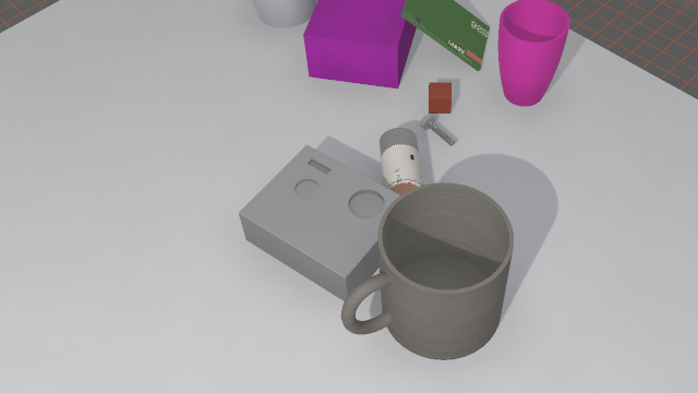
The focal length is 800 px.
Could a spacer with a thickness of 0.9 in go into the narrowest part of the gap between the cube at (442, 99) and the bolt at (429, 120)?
No.
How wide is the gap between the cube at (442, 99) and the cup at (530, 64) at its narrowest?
Roughly 1.7 in.
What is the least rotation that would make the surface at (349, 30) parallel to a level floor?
Roughly 0 degrees.
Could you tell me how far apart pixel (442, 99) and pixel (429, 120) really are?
Roughly 0.9 in.
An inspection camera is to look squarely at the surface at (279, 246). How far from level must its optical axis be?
Roughly 0 degrees.
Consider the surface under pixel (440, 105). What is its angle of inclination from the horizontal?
Roughly 90 degrees.
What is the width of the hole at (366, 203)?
Roughly 1.1 in.
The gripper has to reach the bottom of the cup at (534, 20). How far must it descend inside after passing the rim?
Roughly 3.2 in.
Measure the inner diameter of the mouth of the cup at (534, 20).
Roughly 2.1 in.
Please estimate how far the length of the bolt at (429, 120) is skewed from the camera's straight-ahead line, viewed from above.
Roughly 33 degrees.
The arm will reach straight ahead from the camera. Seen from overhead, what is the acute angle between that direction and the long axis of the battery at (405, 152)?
Roughly 2 degrees.
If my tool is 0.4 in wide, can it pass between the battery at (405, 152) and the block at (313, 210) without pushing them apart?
No.
